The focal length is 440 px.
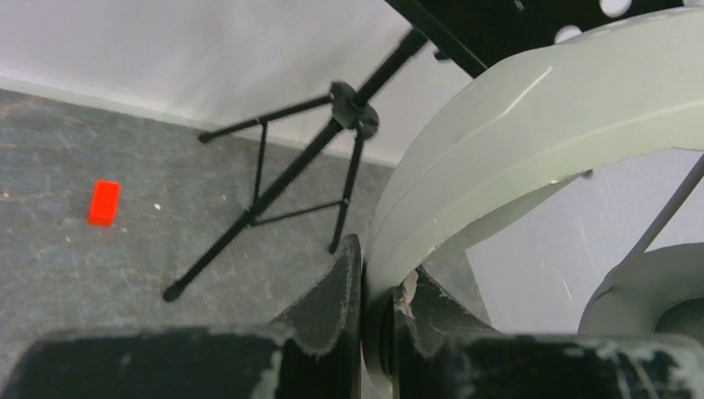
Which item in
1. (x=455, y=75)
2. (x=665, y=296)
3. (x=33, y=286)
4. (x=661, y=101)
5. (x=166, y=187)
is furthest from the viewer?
(x=455, y=75)

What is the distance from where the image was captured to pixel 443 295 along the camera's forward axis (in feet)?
0.32

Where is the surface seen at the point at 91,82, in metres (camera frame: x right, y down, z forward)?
(-0.361, -0.163, 0.631)

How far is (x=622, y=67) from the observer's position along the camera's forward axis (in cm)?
6.8

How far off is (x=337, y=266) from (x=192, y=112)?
0.67 meters

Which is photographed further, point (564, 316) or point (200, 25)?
point (564, 316)

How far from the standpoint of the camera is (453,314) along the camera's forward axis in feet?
0.28

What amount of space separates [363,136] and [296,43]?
25.9 cm

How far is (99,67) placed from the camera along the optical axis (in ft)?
2.02

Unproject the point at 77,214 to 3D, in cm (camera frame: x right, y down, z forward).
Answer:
(-33.0, 1.8, 55.2)

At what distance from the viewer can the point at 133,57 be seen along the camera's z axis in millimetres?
613

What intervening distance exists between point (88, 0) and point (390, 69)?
1.229ft

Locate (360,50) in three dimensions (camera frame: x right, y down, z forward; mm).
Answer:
(15, -236, 690)

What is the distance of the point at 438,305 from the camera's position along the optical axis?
0.293 feet

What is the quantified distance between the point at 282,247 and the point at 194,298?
0.16 m

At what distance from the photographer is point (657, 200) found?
0.71 metres

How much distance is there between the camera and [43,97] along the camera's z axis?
1.963ft

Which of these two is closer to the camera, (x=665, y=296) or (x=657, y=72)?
(x=657, y=72)

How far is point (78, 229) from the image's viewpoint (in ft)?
1.78

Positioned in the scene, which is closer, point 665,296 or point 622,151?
point 622,151

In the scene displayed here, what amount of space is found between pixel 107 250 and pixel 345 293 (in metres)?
0.54

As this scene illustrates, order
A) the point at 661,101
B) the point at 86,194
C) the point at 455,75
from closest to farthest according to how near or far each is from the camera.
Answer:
the point at 661,101 < the point at 86,194 < the point at 455,75

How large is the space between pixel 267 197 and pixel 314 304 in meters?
0.42
